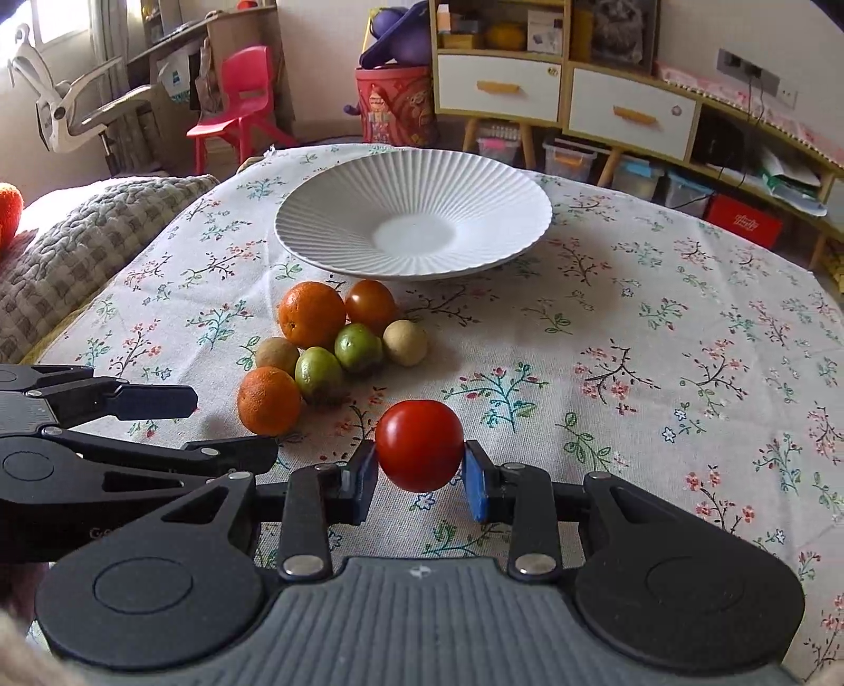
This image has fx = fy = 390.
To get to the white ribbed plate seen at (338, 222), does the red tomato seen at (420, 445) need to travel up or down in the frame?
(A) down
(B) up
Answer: B
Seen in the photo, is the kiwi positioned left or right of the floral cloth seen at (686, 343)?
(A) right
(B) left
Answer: B
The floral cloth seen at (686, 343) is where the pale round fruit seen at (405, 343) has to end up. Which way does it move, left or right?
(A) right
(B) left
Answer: A
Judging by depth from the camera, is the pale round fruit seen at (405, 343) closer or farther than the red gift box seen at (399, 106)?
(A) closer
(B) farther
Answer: A
